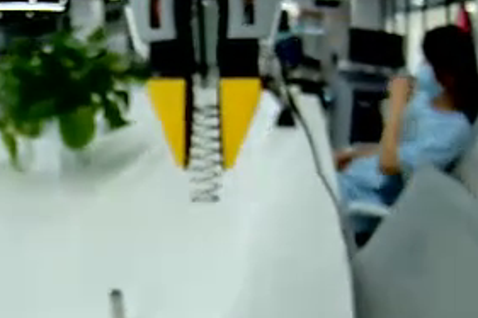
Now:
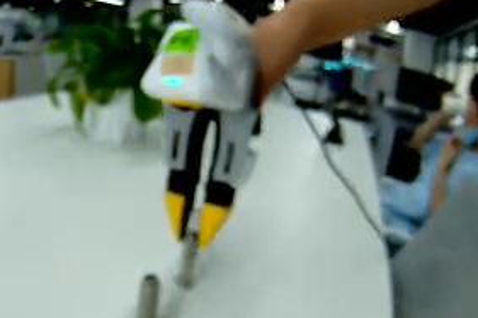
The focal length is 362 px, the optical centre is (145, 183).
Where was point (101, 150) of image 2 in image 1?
[42, 182]
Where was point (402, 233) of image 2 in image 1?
[369, 207]
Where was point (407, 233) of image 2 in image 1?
[376, 207]
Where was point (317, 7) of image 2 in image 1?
moved
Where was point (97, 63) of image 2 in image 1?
[20, 97]
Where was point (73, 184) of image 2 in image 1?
[11, 233]
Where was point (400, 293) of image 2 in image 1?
[364, 301]
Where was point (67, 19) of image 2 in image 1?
[11, 33]
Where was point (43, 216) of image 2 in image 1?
out of view
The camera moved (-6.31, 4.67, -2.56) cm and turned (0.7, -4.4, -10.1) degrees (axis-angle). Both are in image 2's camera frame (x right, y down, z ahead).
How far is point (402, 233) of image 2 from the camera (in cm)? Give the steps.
Same point in image 1: (369, 207)
Lens distortion: too large to triangulate
Estimated depth ≈ 82.2 cm
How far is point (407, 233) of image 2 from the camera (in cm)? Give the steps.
Same point in image 1: (376, 207)
Lens distortion: too large to triangulate
Estimated depth ≈ 81.7 cm
